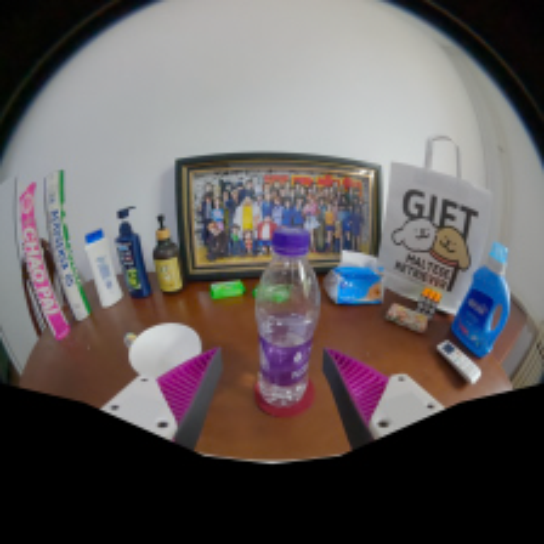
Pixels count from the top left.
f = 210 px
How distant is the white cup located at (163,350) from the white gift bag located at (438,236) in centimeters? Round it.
approximately 60 cm
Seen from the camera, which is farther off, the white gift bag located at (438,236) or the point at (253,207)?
the point at (253,207)
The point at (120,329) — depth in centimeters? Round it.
approximately 37 cm
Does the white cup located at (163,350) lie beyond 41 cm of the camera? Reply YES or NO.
NO
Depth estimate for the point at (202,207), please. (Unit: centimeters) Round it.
approximately 53 cm
